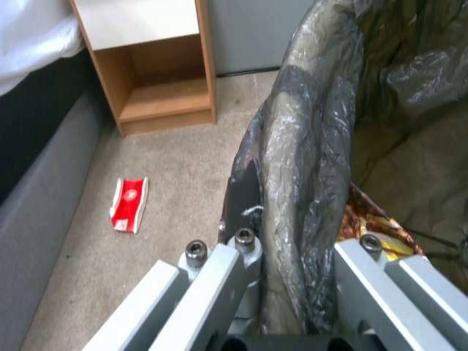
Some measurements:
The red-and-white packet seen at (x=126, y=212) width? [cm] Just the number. 10.5
